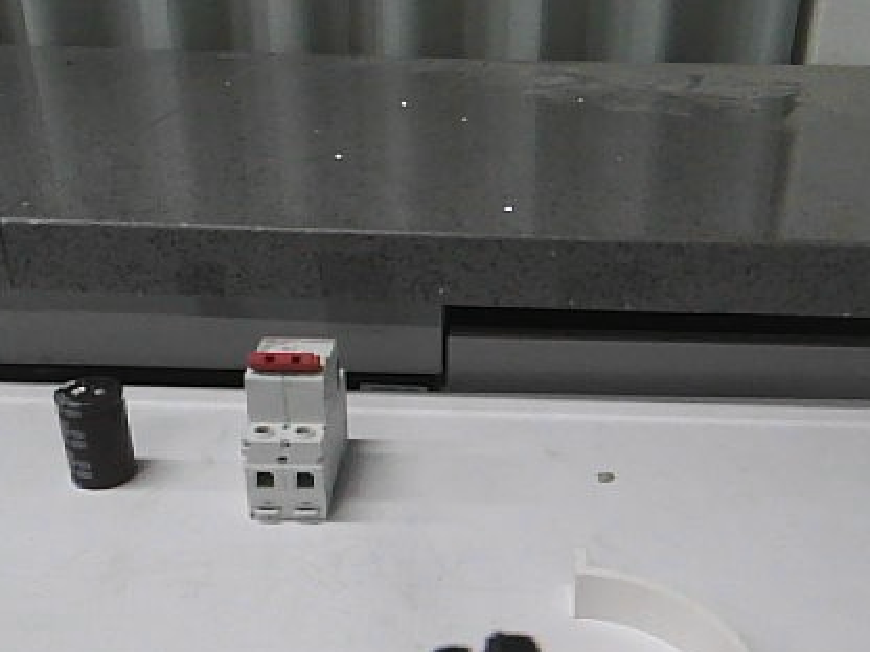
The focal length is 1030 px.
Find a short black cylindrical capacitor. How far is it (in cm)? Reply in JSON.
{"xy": [93, 410], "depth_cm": 47.1}
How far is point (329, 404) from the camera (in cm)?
46.8
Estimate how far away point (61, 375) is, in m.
0.591
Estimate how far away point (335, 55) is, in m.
1.080
